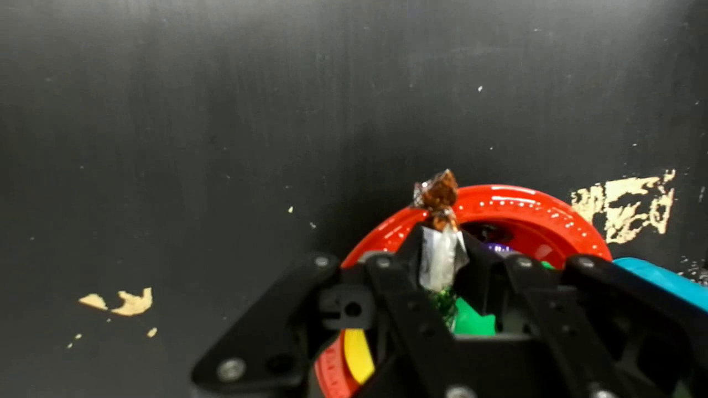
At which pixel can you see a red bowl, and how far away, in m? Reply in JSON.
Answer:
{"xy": [514, 202], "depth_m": 0.209}

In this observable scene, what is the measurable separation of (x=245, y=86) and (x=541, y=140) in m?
0.178

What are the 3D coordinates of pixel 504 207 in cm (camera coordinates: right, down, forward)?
(7.5, 0.4, 20.7)

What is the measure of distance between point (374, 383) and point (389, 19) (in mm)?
189

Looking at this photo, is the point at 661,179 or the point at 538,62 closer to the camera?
the point at 538,62

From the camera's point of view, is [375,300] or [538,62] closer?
[375,300]

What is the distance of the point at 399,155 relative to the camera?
9.48 inches

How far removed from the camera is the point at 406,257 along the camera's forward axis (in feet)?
0.439

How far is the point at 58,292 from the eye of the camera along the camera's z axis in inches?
9.37

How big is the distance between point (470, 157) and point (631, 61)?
4.36 inches

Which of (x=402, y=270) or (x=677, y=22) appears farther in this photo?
(x=677, y=22)

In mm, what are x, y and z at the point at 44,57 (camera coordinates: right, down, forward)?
(-152, -69, 198)

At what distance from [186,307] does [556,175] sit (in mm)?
249

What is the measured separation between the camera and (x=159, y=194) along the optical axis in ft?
0.747

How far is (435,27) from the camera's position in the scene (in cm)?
22.0

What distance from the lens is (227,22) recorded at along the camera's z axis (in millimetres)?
205

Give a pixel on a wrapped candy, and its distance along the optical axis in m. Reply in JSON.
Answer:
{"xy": [438, 271], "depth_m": 0.122}

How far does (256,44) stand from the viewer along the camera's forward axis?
21.0 centimetres

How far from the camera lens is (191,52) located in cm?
20.6
